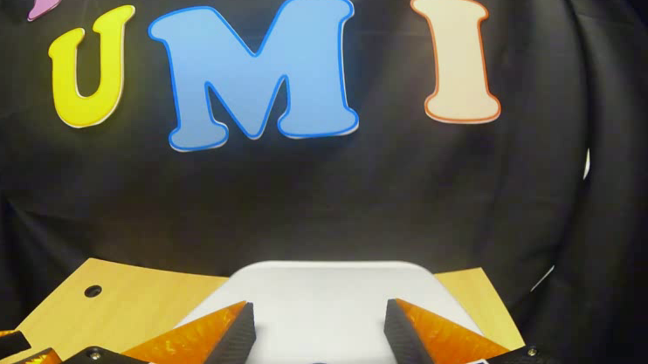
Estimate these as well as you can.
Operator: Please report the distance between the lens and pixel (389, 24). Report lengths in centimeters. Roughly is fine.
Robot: It's roughly 42 cm from the lens.
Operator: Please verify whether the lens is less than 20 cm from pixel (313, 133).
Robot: Nope
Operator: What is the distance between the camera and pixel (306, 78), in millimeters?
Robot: Depth: 435 mm.
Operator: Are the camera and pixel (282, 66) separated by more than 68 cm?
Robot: Nope
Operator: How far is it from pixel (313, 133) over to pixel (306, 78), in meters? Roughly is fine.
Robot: Estimated: 0.11 m.
